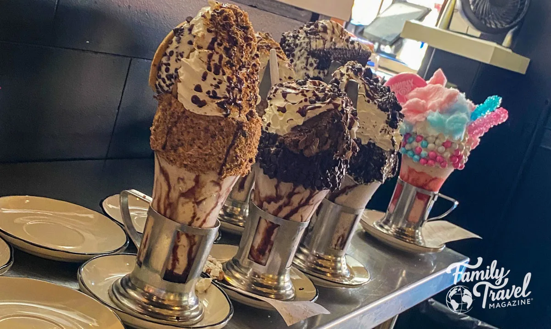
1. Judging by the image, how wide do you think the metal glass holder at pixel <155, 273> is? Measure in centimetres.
8 cm
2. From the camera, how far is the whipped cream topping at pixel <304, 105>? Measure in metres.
0.84 m
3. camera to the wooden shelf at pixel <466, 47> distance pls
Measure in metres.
1.83 m
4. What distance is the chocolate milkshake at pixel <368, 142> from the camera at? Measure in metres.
0.97 m
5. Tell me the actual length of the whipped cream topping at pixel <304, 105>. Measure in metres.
0.08 m
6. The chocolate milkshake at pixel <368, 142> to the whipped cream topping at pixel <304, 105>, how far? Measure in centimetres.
15 cm
